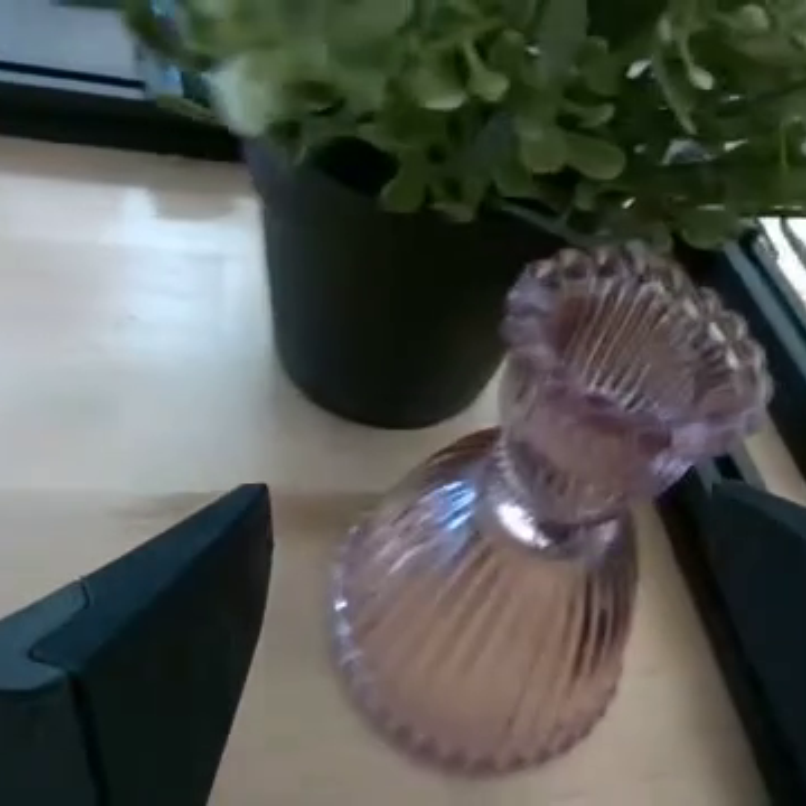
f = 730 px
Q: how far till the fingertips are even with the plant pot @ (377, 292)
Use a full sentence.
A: The axial distance from the jaws to the plant pot @ (377, 292) is 2.6 inches.
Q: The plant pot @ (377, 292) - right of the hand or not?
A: nope
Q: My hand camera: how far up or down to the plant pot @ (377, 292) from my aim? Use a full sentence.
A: In the gripper's frame, the plant pot @ (377, 292)'s up/down displacement from the approach line is 0.8 inches up.
